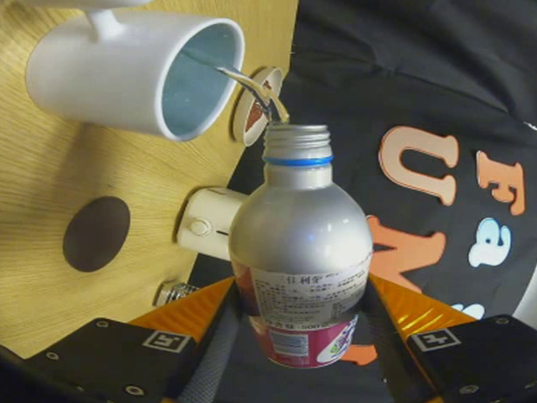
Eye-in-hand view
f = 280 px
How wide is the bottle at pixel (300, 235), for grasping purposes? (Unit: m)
about 0.060 m
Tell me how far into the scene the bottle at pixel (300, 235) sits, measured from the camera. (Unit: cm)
about 10.3 cm
